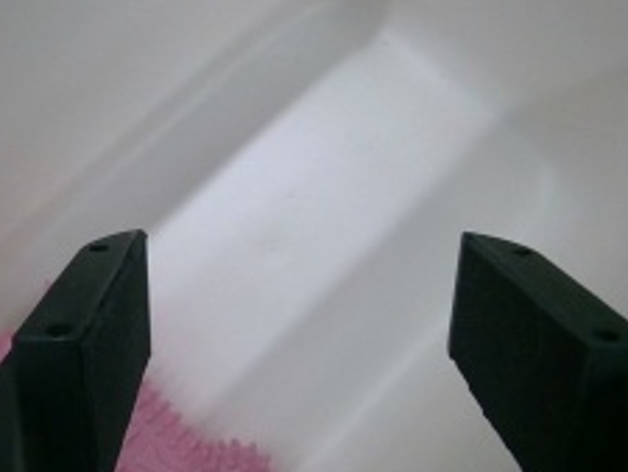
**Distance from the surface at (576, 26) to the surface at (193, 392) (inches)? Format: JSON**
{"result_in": 7.8}

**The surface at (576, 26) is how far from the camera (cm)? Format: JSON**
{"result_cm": 23.3}

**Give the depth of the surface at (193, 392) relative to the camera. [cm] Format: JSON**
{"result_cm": 23.8}

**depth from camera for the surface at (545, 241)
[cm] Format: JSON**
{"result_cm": 26.6}

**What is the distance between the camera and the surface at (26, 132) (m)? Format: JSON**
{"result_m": 0.209}

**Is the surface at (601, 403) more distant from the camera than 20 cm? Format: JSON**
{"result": false}

